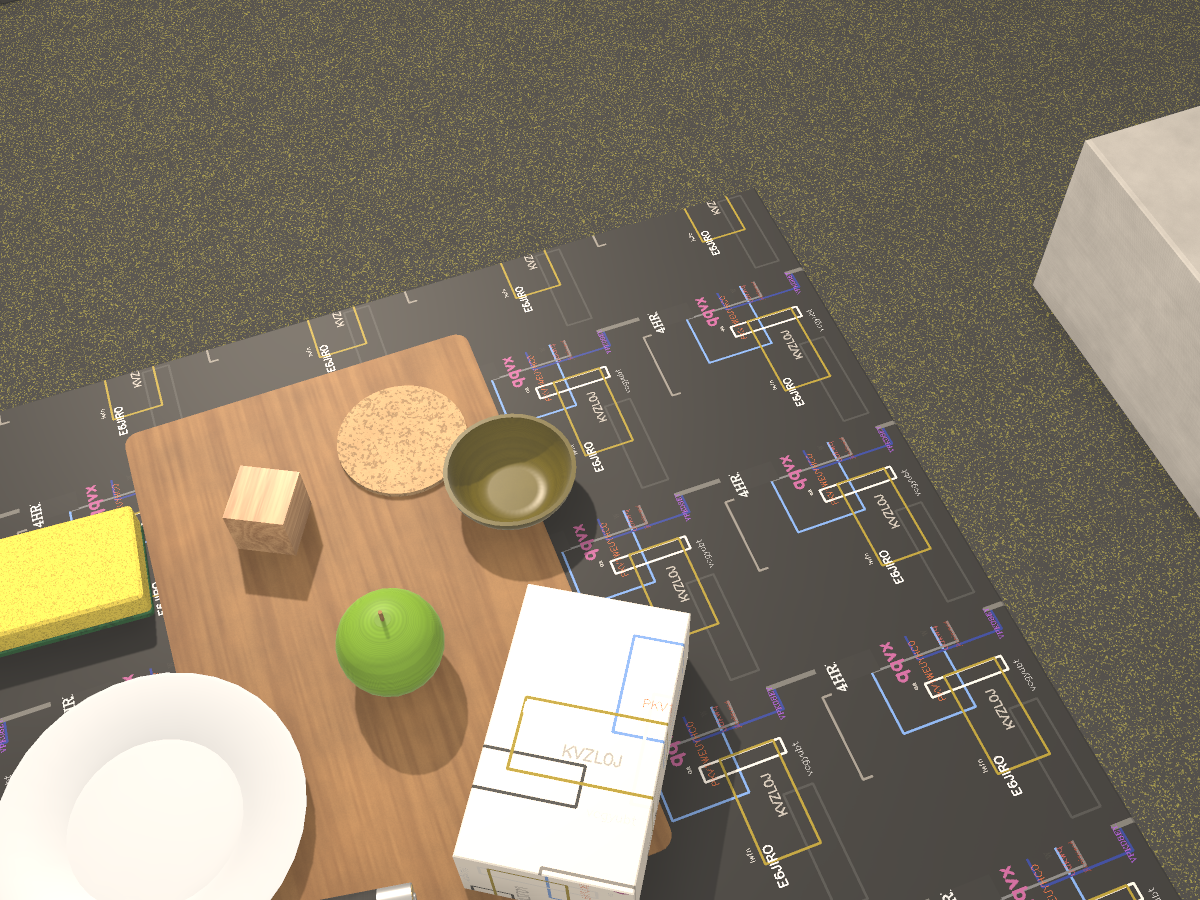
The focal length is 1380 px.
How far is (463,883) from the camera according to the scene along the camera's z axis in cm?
79.8

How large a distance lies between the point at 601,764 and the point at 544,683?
2.36 inches

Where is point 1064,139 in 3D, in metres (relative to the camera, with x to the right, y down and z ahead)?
(0.665, -0.444, 1.980)

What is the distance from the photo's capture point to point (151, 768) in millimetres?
848

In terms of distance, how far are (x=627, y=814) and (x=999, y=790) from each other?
0.235 meters

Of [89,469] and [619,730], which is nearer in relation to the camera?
[619,730]

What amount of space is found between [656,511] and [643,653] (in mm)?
150

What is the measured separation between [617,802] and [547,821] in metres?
0.040

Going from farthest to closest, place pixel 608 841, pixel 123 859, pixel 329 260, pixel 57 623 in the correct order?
pixel 329 260 > pixel 57 623 > pixel 123 859 > pixel 608 841

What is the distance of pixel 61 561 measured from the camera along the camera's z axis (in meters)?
0.904

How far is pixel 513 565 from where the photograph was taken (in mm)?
925

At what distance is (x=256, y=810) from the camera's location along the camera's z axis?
828mm

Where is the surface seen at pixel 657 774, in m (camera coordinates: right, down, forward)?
(0.032, 0.183, 0.779)

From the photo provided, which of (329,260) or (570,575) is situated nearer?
(570,575)

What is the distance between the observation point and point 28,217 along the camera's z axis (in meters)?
1.948

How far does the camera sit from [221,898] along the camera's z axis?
79.8 centimetres

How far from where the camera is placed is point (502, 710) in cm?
80.2
